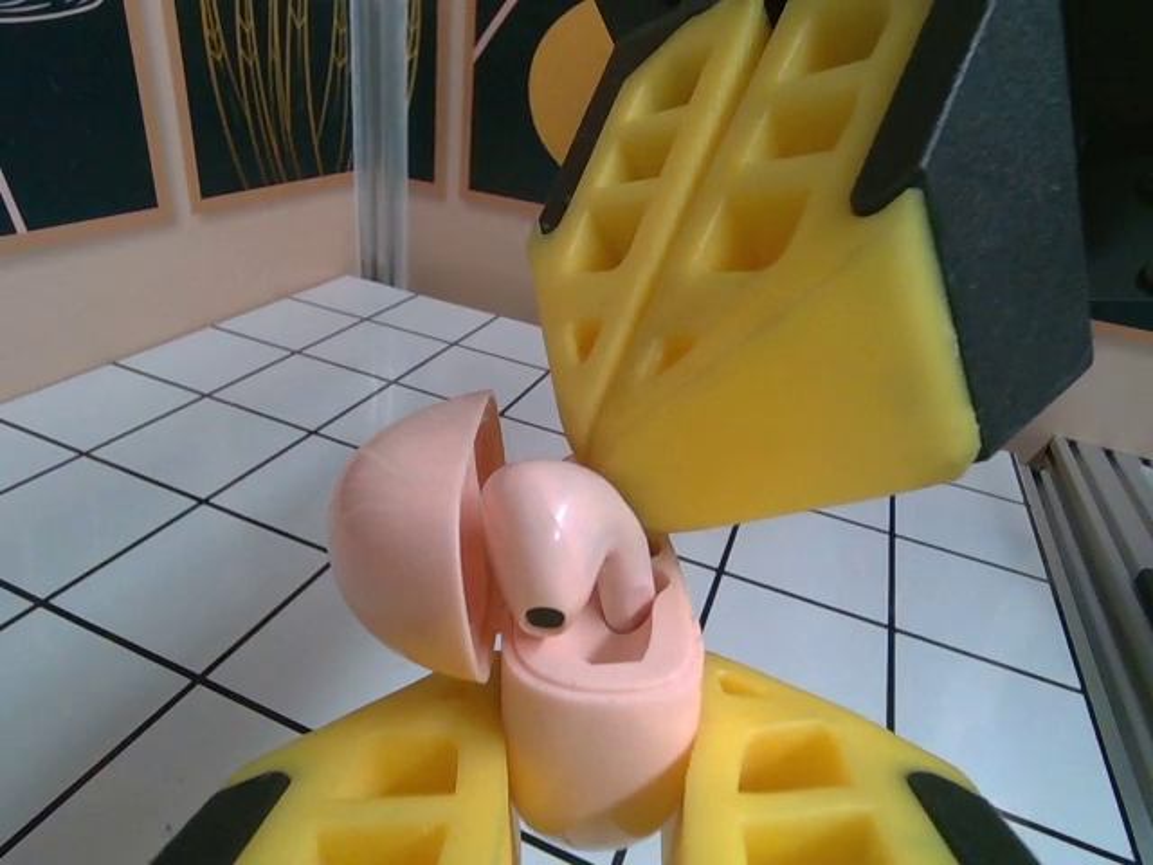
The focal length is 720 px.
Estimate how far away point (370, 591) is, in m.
0.064
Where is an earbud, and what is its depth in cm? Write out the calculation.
Position in the image: (566, 539)
Endpoints: (553, 462), (578, 611)
Size in pixels = sqrt((578 - 553)^2 + (611 - 462)^2) = 151 px
Actual size: about 1.4 cm
Distance = focal length * actual size / size in pixels = 720 * 1.4 / 151 = 6.7 cm
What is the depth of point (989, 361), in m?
0.071
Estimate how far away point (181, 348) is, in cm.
60.3
